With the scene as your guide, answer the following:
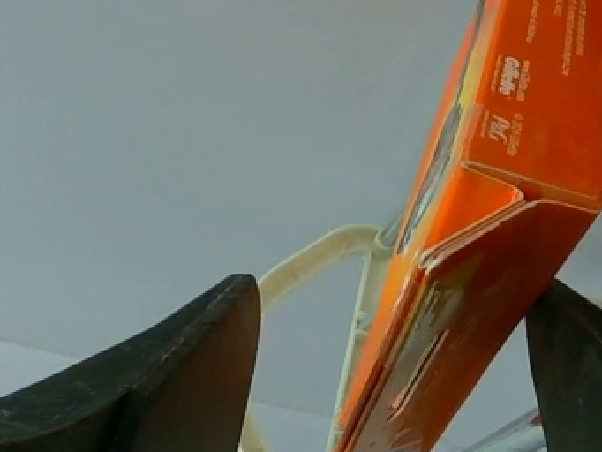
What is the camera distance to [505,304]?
0.122 m

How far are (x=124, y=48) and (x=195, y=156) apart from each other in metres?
0.087

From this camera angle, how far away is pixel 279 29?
1.141 ft

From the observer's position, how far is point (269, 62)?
0.369 metres

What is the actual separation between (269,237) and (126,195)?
0.337 feet

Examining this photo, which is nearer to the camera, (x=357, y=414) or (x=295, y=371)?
(x=357, y=414)

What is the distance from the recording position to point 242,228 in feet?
1.670

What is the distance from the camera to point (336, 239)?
41.8 centimetres

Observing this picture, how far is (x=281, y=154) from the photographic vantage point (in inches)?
16.96

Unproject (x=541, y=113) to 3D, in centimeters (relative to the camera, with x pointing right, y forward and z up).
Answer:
(4.1, 11.4, 1.9)

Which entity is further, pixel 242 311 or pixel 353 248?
pixel 353 248

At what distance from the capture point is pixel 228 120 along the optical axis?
0.415 meters

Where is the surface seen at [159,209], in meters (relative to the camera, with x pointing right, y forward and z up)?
(-0.098, 0.508, 0.012)

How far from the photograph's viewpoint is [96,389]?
0.297 feet

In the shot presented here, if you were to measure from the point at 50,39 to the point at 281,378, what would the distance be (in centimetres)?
44.2

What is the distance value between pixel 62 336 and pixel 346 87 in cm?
47.6

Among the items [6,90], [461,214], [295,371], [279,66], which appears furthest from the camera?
[295,371]

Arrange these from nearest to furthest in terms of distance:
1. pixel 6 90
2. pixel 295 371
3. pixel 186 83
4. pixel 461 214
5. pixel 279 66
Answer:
pixel 461 214 → pixel 279 66 → pixel 186 83 → pixel 6 90 → pixel 295 371

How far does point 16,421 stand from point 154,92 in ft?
1.144

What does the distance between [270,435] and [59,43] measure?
51.5cm

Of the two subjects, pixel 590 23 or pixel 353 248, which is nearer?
pixel 590 23

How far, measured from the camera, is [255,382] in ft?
2.463

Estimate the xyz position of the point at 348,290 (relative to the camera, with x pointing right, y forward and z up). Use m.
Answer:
(0.039, 0.554, -0.051)
